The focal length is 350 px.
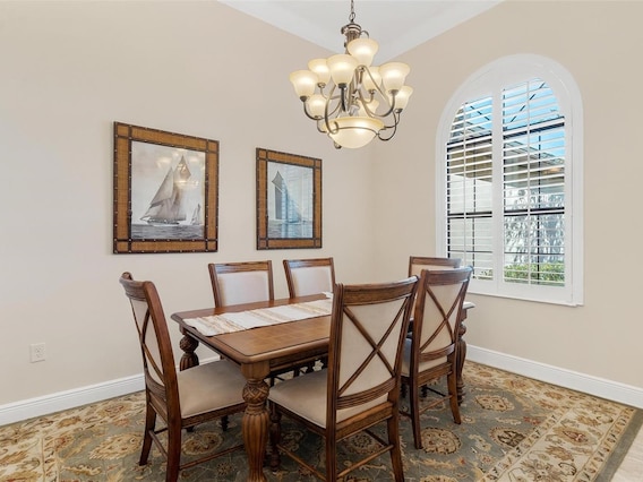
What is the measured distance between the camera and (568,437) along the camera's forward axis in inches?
81.5

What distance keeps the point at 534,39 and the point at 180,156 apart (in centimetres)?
321

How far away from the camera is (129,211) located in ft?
9.21

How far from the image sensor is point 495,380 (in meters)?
2.93

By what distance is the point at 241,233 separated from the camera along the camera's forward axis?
345 cm

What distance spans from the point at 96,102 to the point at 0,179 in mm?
823

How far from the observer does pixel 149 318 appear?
1591 mm

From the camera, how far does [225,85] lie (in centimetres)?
335

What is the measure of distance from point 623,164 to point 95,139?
3.91 metres

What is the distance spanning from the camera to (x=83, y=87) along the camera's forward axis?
8.68 feet

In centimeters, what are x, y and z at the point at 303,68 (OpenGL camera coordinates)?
(-19, 191, -390)

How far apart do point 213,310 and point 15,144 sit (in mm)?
1712

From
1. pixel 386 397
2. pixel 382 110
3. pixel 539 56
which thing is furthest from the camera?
pixel 382 110

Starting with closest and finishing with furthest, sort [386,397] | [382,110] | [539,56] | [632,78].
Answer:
[386,397], [632,78], [539,56], [382,110]

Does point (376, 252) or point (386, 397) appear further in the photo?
point (376, 252)

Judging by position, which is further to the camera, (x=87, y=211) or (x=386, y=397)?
(x=87, y=211)

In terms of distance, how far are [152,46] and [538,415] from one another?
4039mm

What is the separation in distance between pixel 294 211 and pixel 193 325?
2044 mm

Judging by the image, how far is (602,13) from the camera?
258 centimetres

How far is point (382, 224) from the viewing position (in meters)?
4.42

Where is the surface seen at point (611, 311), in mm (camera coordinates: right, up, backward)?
(2204, -536, -2579)

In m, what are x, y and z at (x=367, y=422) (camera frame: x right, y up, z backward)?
(0.21, -0.84, -1.61)
